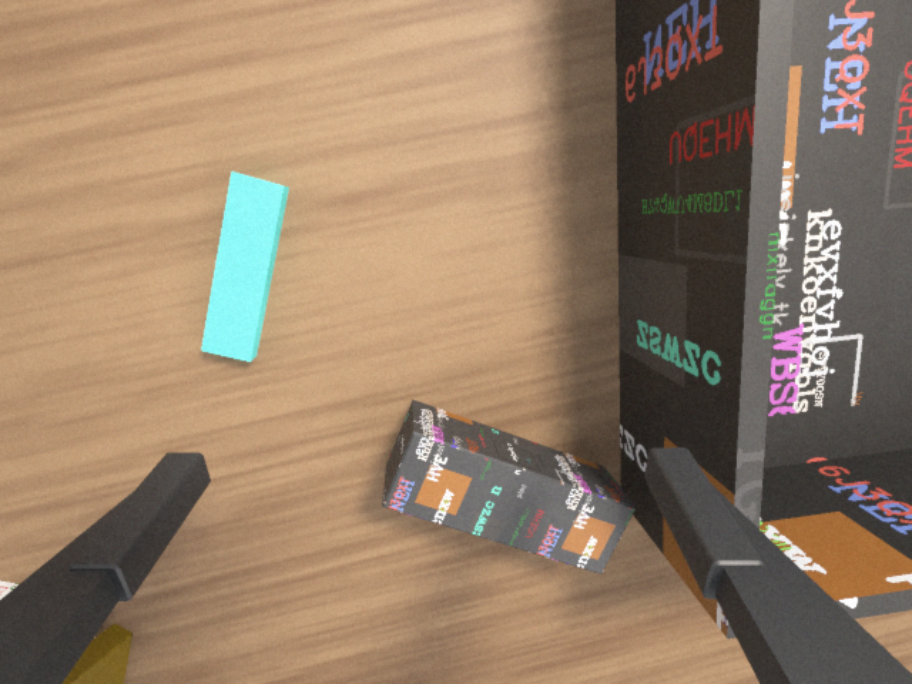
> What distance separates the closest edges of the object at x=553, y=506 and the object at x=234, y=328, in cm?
~6 centimeters
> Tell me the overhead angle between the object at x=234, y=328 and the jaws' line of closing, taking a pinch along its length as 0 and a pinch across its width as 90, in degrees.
~74°
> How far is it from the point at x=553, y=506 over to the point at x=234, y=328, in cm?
~13 centimeters
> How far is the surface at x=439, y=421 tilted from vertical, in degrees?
~0°
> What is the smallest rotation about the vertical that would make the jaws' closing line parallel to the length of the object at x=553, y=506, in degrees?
~23°
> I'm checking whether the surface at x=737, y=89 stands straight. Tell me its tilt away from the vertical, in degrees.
~0°
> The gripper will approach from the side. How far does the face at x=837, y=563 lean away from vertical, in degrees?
~0°
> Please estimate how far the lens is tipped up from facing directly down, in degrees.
~15°
